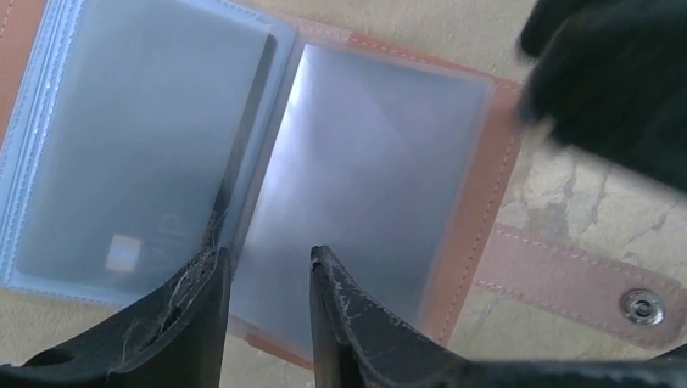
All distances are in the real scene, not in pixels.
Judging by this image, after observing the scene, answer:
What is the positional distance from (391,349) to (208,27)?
10.8 centimetres

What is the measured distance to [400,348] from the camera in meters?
0.08

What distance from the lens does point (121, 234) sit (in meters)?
0.15

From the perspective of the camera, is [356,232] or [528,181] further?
[528,181]

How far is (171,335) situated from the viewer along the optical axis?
81 mm

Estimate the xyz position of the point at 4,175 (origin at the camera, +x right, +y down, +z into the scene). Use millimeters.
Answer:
(-96, -5, 139)

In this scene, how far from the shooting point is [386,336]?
0.09 meters

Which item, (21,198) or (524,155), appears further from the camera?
(524,155)

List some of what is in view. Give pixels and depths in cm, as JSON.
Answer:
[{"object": "dark card", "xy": [137, 141], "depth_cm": 14.4}, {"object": "tan card holder", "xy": [3, 105], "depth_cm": 13.8}]

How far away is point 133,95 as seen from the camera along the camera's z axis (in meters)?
0.14

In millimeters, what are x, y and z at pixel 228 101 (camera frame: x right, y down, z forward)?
(-35, -28, 153)

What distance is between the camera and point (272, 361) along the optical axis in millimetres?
190

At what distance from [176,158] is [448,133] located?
8.0 cm

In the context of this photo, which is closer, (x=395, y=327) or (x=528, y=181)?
(x=395, y=327)

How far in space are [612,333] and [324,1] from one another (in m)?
0.21

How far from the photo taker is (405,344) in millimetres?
81

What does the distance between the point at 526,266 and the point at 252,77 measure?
0.15 m

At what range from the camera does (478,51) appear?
0.20 meters
